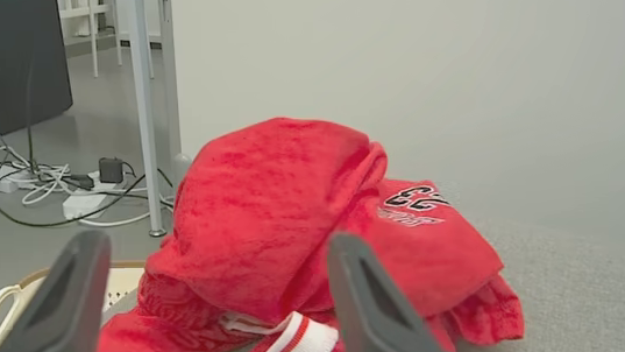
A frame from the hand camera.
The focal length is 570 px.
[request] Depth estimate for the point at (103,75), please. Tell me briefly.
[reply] The point at (103,75) is at a depth of 2.681 meters.
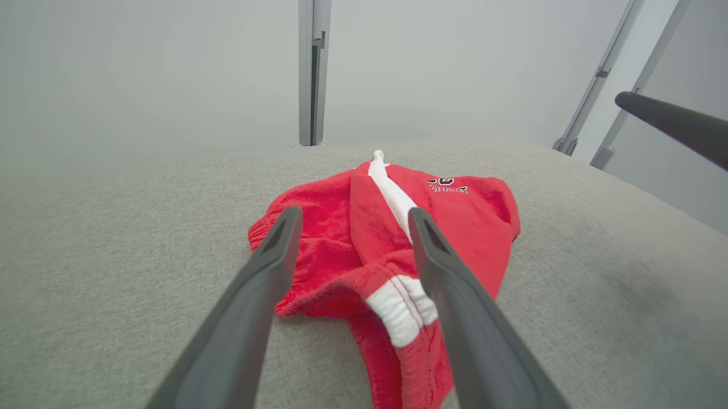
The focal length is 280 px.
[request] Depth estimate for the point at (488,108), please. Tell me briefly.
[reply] The point at (488,108) is at a depth of 0.883 meters.
